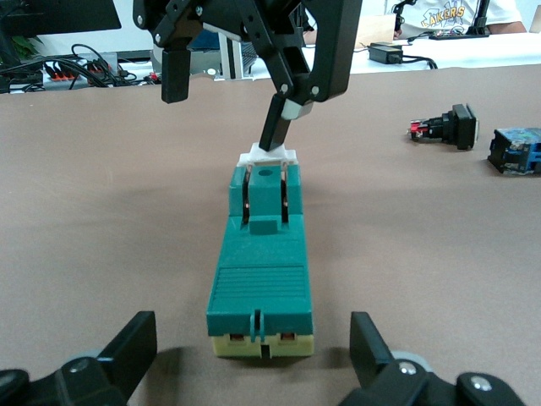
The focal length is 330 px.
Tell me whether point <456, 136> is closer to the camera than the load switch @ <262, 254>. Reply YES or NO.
NO.
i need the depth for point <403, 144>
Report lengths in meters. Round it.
The camera is 0.35 meters from point <403, 144>.
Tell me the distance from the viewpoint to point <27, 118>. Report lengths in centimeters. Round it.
Looks like 50 centimeters.
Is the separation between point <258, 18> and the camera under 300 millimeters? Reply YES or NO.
YES.
